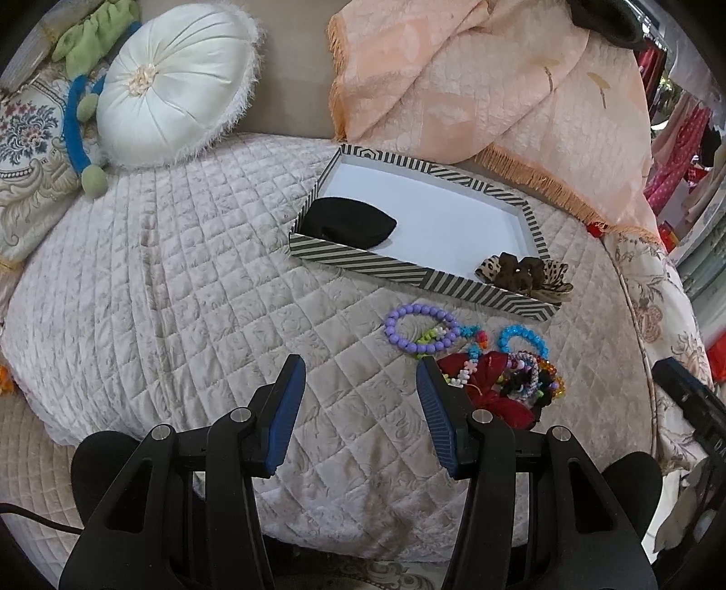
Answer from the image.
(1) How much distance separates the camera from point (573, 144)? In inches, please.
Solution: Approx. 15in.
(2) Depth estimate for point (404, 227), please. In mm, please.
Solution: Approx. 352mm.
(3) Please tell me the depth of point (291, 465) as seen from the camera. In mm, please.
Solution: Approx. 188mm.
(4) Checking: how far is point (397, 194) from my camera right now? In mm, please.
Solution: Approx. 391mm.
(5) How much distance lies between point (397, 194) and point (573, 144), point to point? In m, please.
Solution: Approx. 0.41m.
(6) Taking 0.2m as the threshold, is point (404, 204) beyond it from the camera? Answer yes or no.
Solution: Yes.
